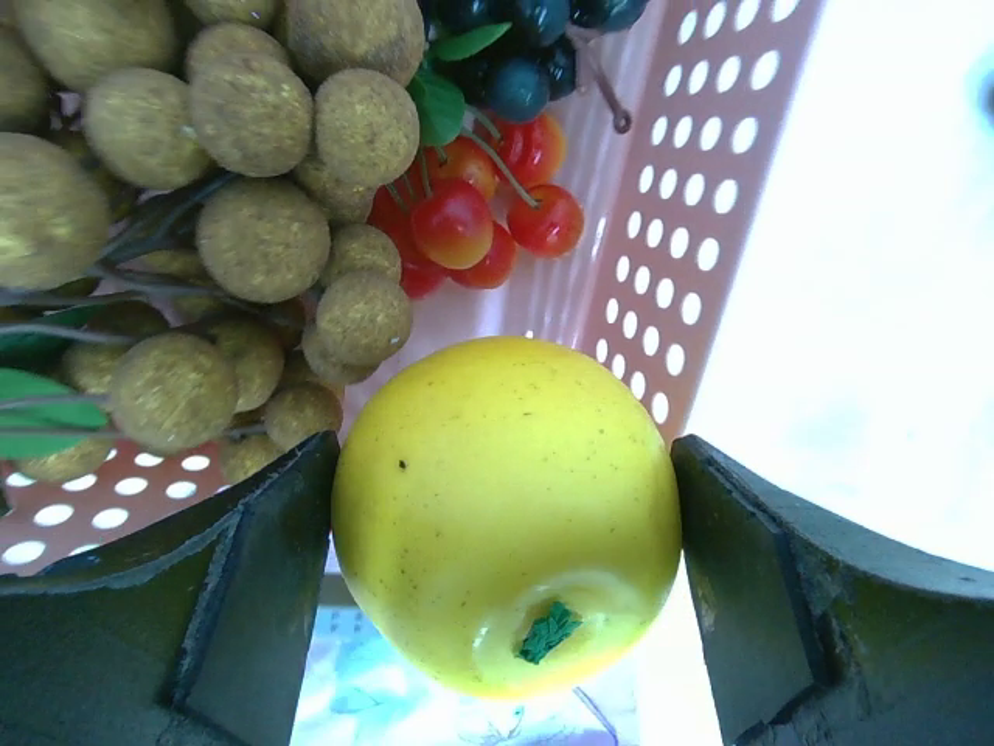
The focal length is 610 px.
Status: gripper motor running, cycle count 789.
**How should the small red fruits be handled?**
Grip them gently and avoid tugging on their thin stems.

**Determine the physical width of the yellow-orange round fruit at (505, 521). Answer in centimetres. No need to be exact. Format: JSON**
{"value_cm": 7}

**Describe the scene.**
A gripper is holding a round yellow fruit near a pinkish basket with holes in its sides. Inside the basket are bunches of brownish round fruits, some small red fruits with stems, and a cluster of dark round fruits. The area to the right is very bright.

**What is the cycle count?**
789 cycles

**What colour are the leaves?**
The leaves are green.

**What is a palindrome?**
A palindrome is a word or phrase that reads the same forwards and backwards.

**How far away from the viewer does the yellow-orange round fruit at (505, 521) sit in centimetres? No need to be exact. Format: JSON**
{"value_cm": 10}

